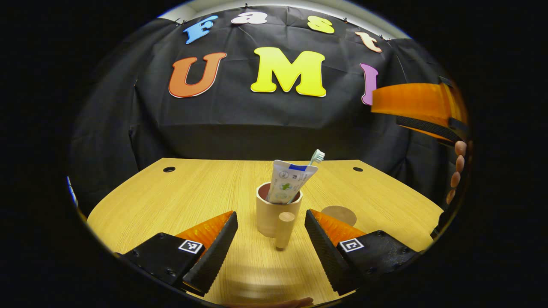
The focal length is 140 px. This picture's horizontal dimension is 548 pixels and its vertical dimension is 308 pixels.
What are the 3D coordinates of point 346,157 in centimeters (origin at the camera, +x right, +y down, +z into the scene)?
(39.5, -0.2, 65.6)

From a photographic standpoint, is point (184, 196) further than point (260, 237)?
Yes

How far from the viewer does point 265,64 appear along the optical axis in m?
0.475

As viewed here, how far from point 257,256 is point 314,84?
70.1cm

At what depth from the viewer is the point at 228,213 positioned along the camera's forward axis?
0.427ft

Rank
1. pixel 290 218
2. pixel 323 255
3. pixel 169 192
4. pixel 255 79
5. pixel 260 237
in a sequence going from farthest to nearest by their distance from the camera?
pixel 255 79 → pixel 169 192 → pixel 260 237 → pixel 290 218 → pixel 323 255

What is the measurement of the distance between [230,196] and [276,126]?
366 mm

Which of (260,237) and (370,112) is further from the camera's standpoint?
(370,112)

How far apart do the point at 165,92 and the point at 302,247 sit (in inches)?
32.09

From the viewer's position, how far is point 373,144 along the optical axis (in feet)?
2.054

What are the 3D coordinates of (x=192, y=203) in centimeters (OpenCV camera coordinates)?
(-18.9, 12.4, 26.9)

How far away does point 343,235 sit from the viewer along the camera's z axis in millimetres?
83

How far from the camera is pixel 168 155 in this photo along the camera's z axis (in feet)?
1.817

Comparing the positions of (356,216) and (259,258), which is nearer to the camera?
(259,258)

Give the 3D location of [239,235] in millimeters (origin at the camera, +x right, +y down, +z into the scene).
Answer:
(-60, 159, 206)

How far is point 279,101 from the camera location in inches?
20.81

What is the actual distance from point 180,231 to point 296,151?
1.784ft

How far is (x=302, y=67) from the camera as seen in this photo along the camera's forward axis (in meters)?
0.496

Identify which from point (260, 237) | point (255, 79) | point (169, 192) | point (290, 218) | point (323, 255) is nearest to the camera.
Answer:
point (323, 255)

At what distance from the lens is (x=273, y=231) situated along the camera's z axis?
199 mm

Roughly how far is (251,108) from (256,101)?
0.128 ft

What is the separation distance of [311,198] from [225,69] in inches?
25.89

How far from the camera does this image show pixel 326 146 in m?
0.618
